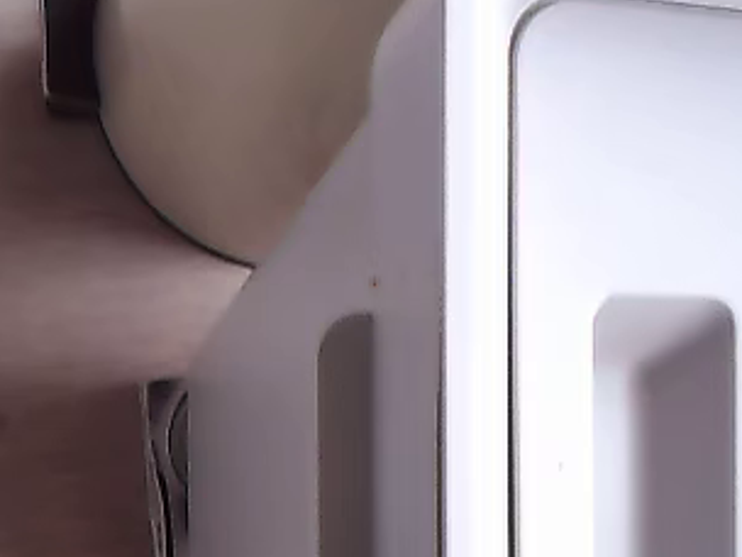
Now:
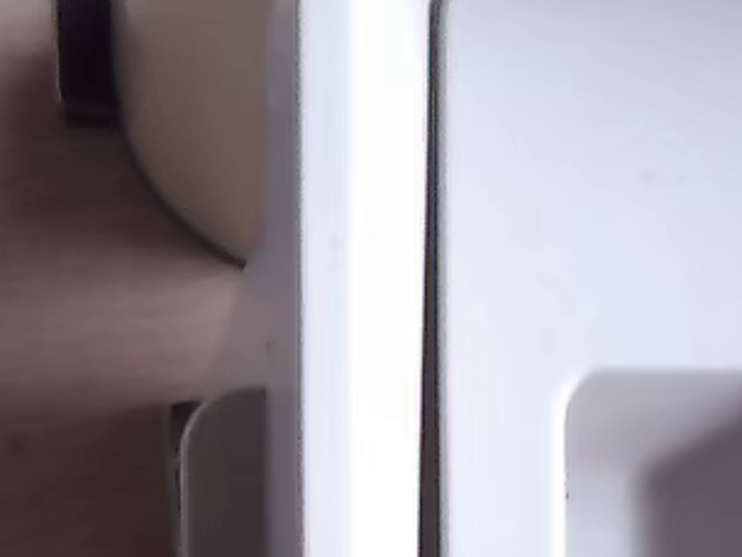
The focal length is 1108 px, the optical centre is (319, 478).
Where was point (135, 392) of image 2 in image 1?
[115, 373]
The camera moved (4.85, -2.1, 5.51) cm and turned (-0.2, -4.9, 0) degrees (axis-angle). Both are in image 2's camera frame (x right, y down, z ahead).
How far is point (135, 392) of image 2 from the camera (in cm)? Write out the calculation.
Same point in image 1: (115, 373)
Lens distortion: small
Without the rotation = (115, 373) rotated by (0.2, 4.9, 0) degrees = (212, 370)
Shift in x = 212 − 135 = 77 px
Pixels from centre = 212 − 319 = -107 px
Depth = (focal length × move right − pixels from centre × move ahead) / shift = (1108 × 4.85 − (-107) × 5.51) / 77 = (5373.8 − (-589.57)) / 77 = 5963.37 / 77 = 77.4 cm
